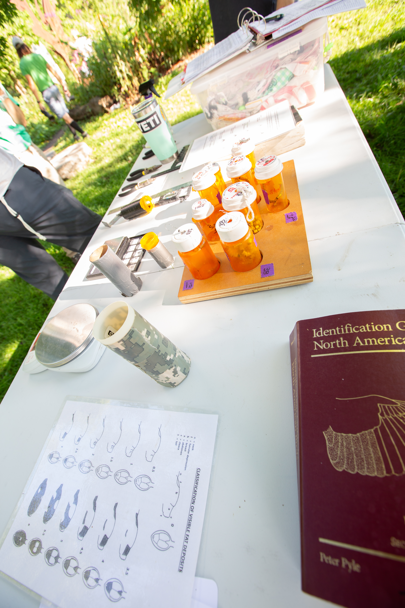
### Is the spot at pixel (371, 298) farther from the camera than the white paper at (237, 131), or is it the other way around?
white paper at (237, 131)

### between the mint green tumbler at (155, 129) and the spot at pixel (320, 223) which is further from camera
mint green tumbler at (155, 129)

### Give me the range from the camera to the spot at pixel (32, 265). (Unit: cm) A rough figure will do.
96

